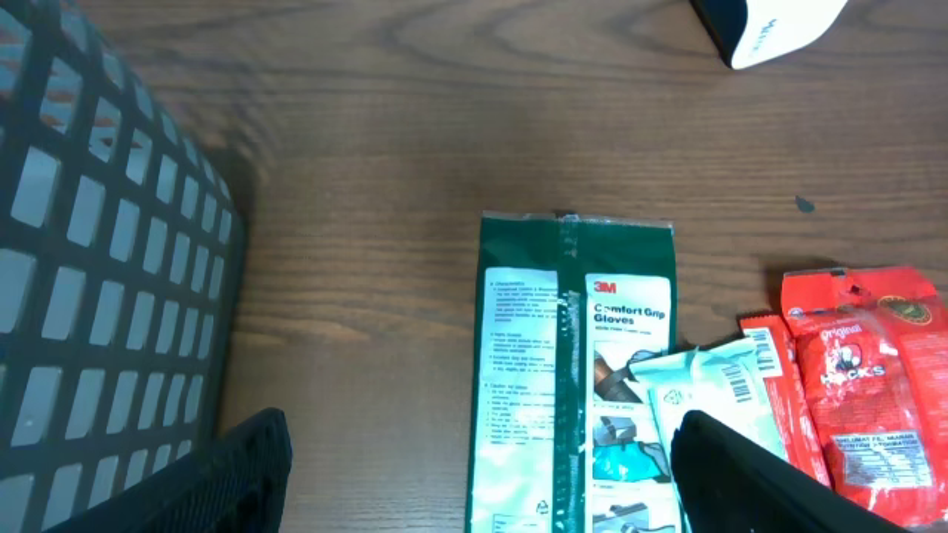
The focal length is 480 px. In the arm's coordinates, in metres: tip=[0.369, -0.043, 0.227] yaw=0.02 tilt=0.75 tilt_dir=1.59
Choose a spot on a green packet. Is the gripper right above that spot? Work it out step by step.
Green packet: at (578, 295)
Where the gripper would land: (475, 418)
Offset right in the picture ≈ 0.070 m
Offset up in the picture ≈ 0.082 m
Picture right, in the arm's axes = (cos(yaw), sin(yaw)) = (cos(0.02), sin(0.02)) = (1.000, 0.020)
Picture up, in the arm's axes = (-sin(yaw), cos(yaw)) = (-0.020, 1.000)
Move = offset right · picture right + offset up · picture up = 0.070 · (1.000, 0.020) + 0.082 · (-0.020, 1.000) = (0.068, 0.083) m
Target = tip + move = (0.369, -0.043) + (0.068, 0.083) = (0.437, 0.040) m
Length of the move = √(0.068² + 0.083²) = 0.107 m
Lined up (within 0.02 m)? 0.107 ≥ 0.02, so no
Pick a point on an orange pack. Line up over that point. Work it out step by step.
Orange pack: at (867, 317)
Where the gripper would land: (475, 418)
Offset right in the picture ≈ 0.249 m
Offset up in the picture ≈ 0.063 m
Picture right, in the arm's axes = (cos(yaw), sin(yaw)) = (cos(0.02), sin(0.02)) = (1.000, 0.020)
Picture up, in the arm's axes = (-sin(yaw), cos(yaw)) = (-0.020, 1.000)
Move = offset right · picture right + offset up · picture up = 0.249 · (1.000, 0.020) + 0.063 · (-0.020, 1.000) = (0.248, 0.068) m
Target = tip + move = (0.369, -0.043) + (0.248, 0.068) = (0.617, 0.025) m
Length of the move = √(0.248² + 0.068²) = 0.257 m
Already lined up (within 0.02 m)? 0.257 ≥ 0.02, so no
